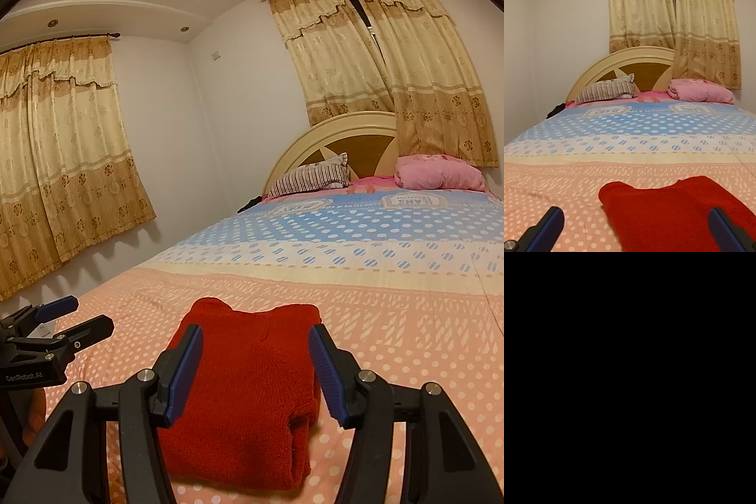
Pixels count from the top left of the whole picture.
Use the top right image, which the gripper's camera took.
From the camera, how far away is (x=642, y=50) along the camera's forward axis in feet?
5.88

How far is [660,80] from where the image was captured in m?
1.86

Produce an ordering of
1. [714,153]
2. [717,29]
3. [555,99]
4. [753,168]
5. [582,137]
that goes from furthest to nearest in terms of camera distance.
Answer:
[555,99], [717,29], [582,137], [714,153], [753,168]

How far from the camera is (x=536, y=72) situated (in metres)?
2.04

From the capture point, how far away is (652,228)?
210 mm

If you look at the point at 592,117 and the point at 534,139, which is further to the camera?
the point at 592,117

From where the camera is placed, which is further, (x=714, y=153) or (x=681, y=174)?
(x=714, y=153)

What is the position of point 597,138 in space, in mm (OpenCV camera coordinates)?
(-129, 48, 675)

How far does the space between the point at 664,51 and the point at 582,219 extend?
6.062ft

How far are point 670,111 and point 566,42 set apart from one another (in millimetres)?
1639

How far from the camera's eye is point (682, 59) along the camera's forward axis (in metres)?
1.73

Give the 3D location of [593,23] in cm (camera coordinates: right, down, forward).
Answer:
(-43.7, -126.4, 180.4)

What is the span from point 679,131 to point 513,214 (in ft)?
2.20

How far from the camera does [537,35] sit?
1888 millimetres

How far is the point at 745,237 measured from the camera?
5.9cm

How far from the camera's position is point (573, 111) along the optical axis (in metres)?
1.32

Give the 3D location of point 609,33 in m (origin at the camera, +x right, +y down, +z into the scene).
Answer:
(-0.231, -1.094, 1.802)

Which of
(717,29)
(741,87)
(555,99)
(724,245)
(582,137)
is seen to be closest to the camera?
(724,245)

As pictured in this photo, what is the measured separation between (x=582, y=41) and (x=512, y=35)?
0.90 metres

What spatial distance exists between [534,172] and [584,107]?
3.441ft

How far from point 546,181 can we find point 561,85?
74.34 inches

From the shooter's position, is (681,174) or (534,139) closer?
(681,174)

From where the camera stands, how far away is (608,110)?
4.029 ft
